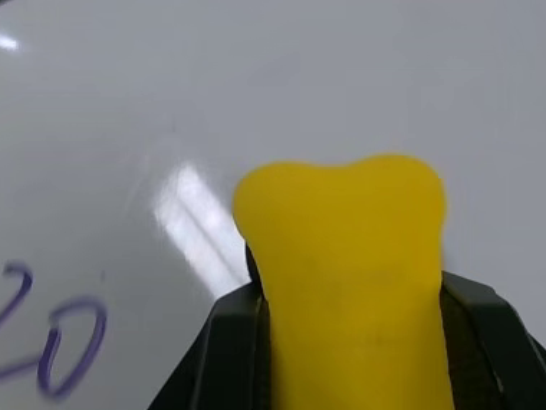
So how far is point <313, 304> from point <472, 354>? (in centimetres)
2.5 cm
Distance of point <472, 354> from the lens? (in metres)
0.074 m
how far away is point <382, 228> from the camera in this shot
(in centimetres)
9.6 cm
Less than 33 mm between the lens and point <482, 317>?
No
